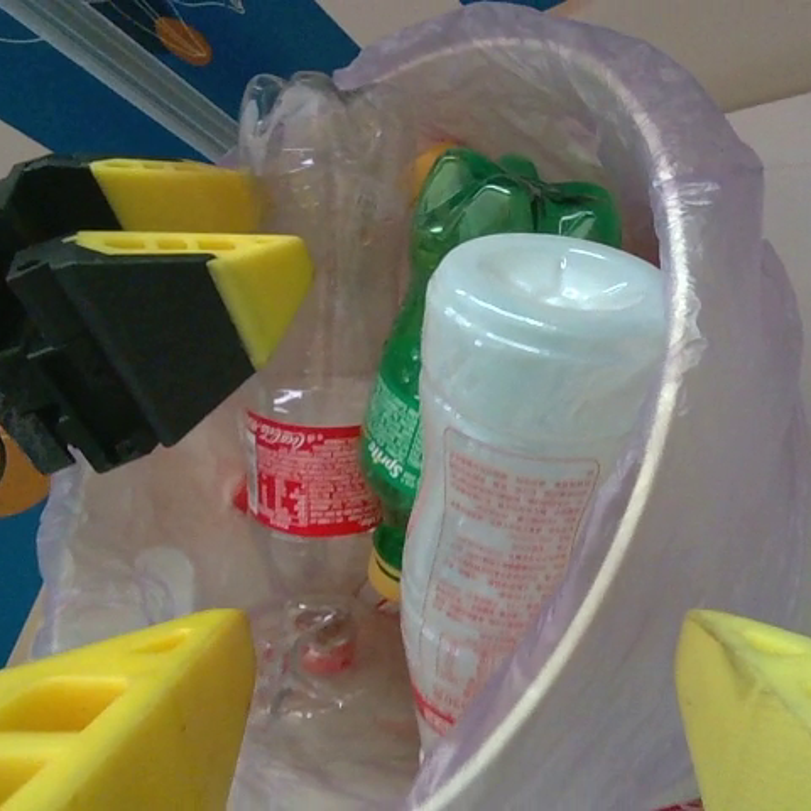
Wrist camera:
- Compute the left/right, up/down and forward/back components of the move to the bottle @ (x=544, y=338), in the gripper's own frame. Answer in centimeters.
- Right by 1.5cm, up by 2.7cm, forward by 4.8cm.
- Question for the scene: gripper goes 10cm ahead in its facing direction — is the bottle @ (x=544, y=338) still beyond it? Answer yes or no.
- No.
